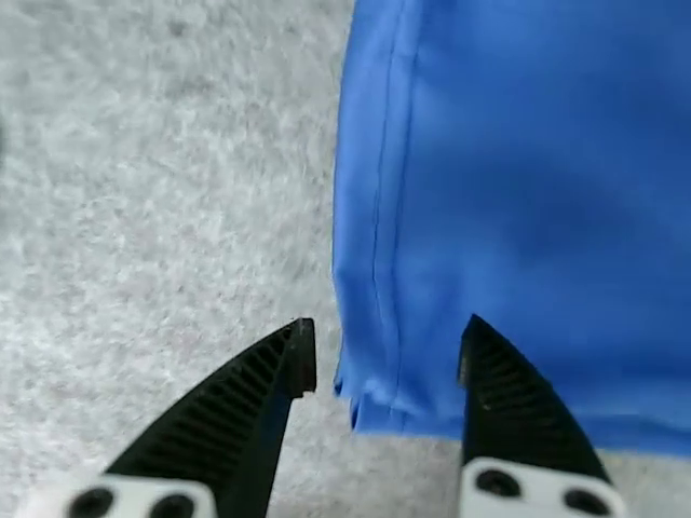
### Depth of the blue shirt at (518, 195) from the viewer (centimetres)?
14.4

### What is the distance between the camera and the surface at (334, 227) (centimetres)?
15.0

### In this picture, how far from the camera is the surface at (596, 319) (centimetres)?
16.2

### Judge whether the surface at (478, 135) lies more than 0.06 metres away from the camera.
yes

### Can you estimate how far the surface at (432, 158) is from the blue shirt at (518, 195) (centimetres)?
2.8

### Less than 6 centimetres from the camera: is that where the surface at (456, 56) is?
no

